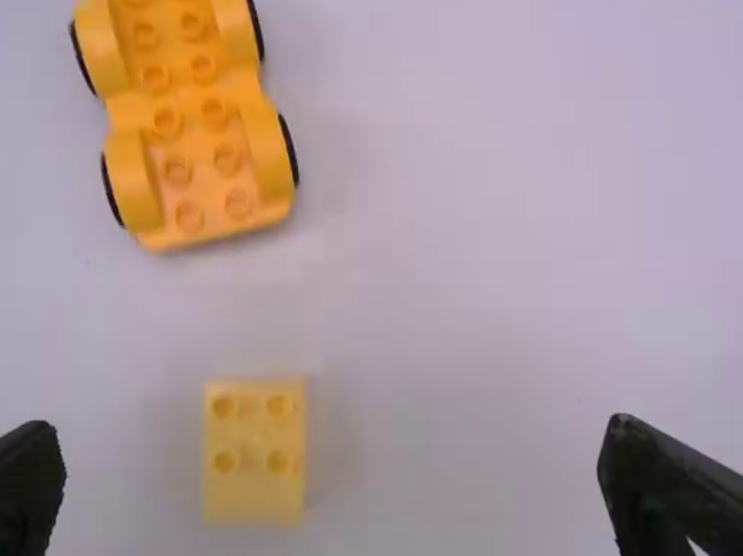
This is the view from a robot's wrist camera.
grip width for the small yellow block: 1.2 in
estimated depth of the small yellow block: 6.5 in
